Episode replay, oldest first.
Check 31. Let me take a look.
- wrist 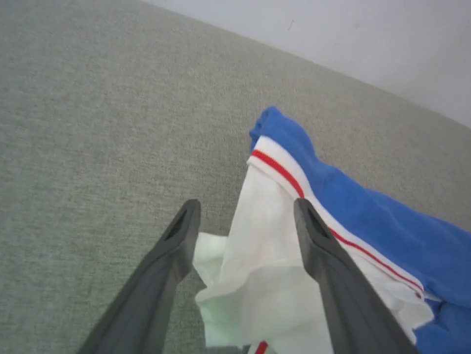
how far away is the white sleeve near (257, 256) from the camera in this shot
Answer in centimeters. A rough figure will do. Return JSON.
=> {"result_cm": 13}
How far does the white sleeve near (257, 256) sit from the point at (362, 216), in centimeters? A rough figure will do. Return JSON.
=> {"result_cm": 10}
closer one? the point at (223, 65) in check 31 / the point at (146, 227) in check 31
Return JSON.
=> {"result": "point at (146, 227) in check 31"}
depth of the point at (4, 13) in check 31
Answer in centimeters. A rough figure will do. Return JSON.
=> {"result_cm": 22}
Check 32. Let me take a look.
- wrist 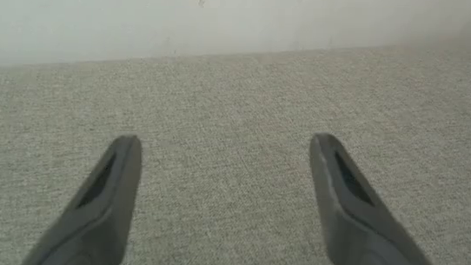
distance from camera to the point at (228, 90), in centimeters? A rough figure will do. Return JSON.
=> {"result_cm": 26}
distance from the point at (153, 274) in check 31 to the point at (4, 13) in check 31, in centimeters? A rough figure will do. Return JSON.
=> {"result_cm": 29}
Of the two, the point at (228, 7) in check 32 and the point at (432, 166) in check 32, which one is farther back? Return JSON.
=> {"result": "point at (228, 7) in check 32"}
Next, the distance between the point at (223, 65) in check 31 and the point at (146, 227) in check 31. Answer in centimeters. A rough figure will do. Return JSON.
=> {"result_cm": 20}
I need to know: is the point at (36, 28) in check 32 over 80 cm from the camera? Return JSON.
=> {"result": false}
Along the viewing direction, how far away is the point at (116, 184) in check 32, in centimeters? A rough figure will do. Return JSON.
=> {"result_cm": 9}
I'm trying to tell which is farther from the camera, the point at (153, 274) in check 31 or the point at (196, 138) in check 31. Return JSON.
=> {"result": "point at (196, 138) in check 31"}
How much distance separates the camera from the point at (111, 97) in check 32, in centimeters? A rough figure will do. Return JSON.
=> {"result_cm": 25}
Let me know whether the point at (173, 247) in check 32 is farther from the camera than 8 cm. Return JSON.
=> {"result": true}
